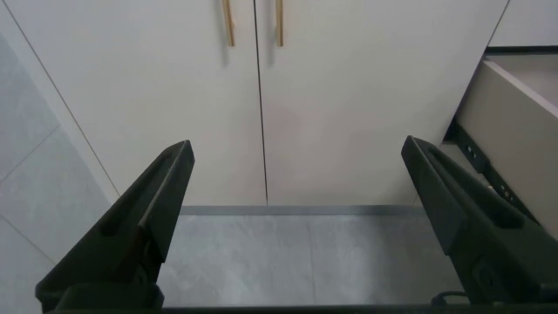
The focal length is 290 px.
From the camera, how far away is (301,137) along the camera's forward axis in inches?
24.27

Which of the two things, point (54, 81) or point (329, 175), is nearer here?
point (54, 81)

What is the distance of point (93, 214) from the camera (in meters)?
0.696

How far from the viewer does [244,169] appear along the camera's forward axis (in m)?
0.682

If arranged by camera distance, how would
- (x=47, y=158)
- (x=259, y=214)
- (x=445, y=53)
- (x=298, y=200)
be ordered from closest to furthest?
1. (x=445, y=53)
2. (x=47, y=158)
3. (x=298, y=200)
4. (x=259, y=214)

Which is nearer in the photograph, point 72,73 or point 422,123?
point 72,73

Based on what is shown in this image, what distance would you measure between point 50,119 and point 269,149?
0.465m

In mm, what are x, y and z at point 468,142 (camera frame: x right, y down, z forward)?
(388, -41, 558)

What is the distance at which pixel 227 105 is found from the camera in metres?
0.565

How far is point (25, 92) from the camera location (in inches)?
20.11

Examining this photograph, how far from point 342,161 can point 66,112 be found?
24.10 inches

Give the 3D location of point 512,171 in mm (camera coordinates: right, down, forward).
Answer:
(396, 14, 460)

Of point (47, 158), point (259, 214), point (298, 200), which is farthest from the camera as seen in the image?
point (259, 214)

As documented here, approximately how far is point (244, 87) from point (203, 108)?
9.9 centimetres

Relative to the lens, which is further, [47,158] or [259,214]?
[259,214]

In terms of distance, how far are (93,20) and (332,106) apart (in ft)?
1.485

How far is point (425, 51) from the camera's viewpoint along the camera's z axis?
488 mm

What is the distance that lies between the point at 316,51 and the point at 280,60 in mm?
67

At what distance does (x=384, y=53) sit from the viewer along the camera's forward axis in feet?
1.613

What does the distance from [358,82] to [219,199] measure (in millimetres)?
460

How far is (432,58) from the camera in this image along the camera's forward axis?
496 millimetres

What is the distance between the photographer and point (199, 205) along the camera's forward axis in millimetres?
765

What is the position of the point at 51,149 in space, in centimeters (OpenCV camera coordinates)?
(-47.6, -2.8, 57.1)
